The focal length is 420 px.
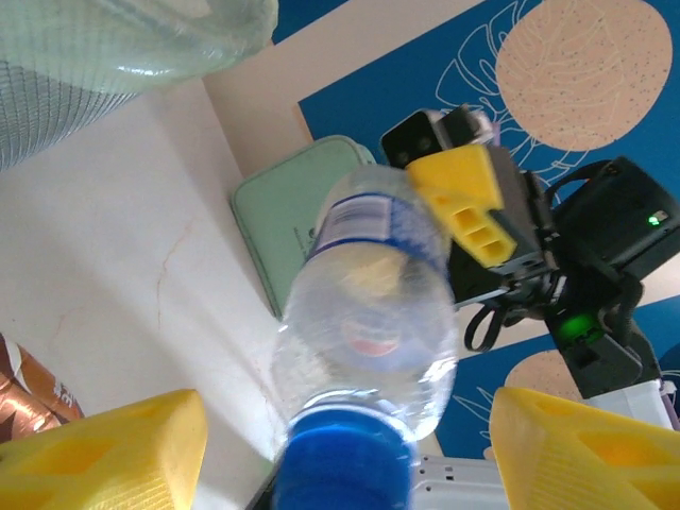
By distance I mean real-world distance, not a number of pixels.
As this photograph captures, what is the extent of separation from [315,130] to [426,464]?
1.851 feet

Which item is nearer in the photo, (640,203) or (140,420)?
(140,420)

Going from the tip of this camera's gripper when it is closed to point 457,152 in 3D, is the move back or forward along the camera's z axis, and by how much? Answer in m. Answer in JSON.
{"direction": "forward", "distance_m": 0.090}

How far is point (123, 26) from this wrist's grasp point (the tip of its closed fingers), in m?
0.11

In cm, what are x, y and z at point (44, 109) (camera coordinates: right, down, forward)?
(-10.7, -5.2, 14.9)

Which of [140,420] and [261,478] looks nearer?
[140,420]

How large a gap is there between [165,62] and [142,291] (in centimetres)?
35.9

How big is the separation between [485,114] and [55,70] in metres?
0.66

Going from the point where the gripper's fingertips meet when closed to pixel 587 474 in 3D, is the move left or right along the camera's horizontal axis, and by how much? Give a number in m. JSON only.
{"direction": "right", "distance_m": 0.034}

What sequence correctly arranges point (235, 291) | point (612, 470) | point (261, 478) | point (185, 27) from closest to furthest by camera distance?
point (612, 470) → point (185, 27) → point (261, 478) → point (235, 291)

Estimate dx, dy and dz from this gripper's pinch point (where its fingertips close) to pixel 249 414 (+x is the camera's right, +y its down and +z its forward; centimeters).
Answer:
(-11.6, 16.6, 42.7)

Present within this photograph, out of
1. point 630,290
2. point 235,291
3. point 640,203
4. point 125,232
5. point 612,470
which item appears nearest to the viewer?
point 612,470

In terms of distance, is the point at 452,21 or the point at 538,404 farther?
the point at 452,21

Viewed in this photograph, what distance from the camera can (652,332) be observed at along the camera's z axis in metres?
0.67

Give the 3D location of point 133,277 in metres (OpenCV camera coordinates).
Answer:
(-0.217, 0.024, 0.435)

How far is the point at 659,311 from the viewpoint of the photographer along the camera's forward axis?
664 mm

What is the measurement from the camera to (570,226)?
274 mm

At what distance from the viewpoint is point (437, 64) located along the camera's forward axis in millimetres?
684

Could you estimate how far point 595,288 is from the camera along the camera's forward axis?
29.2 centimetres

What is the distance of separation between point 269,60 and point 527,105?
17.89 inches

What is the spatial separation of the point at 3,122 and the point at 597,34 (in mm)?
743

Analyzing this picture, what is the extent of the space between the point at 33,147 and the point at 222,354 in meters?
0.38

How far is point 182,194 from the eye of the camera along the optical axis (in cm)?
56.0

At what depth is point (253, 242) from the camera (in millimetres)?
653

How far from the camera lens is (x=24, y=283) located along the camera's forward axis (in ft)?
1.09

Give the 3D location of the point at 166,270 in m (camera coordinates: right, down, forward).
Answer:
(-0.202, 0.018, 0.482)

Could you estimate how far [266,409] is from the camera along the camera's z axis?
1.825 feet
